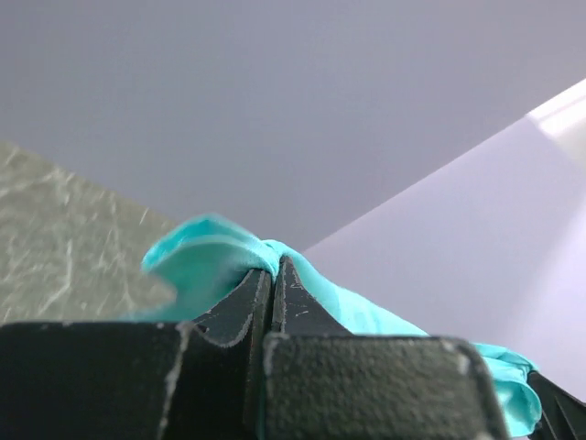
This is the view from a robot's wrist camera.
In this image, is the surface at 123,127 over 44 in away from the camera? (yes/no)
No.
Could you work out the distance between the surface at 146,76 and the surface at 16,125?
roughly 25.5 cm
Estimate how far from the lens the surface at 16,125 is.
The surface at 16,125 sits about 63.7 cm away.
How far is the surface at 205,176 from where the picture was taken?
It's about 83.7 cm away.
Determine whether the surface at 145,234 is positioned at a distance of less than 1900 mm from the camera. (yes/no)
Yes.
